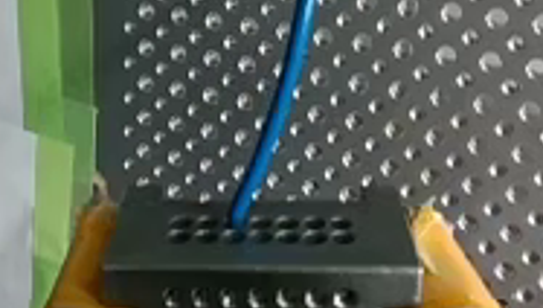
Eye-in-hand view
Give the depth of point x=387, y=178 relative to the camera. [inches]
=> 17.2
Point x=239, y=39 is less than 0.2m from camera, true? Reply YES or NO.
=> NO
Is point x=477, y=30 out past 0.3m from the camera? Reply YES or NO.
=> YES
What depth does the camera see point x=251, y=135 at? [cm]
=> 45.8
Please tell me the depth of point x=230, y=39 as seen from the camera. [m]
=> 0.445
